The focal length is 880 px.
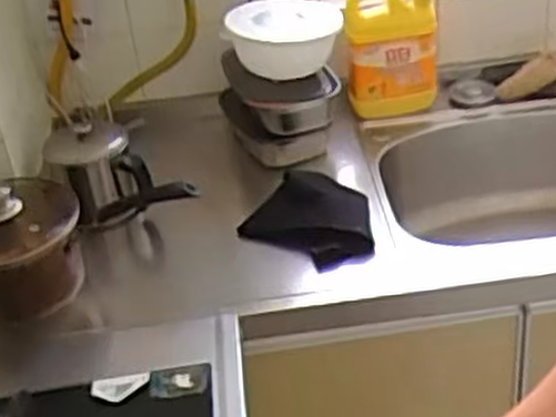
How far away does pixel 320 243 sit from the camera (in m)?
1.223

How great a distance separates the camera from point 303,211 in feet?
4.080

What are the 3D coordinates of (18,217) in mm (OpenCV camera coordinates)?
(-333, 11, 1148)

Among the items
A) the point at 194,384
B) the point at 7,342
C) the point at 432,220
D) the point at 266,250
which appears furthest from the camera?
the point at 432,220

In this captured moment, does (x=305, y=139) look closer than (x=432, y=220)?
Yes

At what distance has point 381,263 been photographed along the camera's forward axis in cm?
121.1

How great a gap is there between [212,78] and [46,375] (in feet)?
2.040

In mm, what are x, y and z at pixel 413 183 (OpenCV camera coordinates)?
(244, -45, 1570)

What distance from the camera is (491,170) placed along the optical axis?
63.27 inches

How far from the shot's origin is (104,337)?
3.863 feet

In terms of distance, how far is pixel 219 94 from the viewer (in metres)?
1.584

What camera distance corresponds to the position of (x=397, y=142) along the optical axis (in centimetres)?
151.1

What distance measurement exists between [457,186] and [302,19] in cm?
45.0

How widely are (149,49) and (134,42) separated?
0.031m

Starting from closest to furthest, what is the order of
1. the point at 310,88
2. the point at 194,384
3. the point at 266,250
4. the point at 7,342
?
1. the point at 194,384
2. the point at 7,342
3. the point at 266,250
4. the point at 310,88

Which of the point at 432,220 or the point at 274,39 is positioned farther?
the point at 432,220

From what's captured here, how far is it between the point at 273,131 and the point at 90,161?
0.289 meters

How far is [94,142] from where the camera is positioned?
1306 millimetres

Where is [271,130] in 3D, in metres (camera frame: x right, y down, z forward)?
(-0.011, -0.124, 1.390)

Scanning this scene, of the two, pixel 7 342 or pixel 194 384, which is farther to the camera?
pixel 7 342

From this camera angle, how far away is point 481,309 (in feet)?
3.950

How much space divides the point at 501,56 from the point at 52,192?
3.161 feet

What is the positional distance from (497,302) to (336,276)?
0.225 m
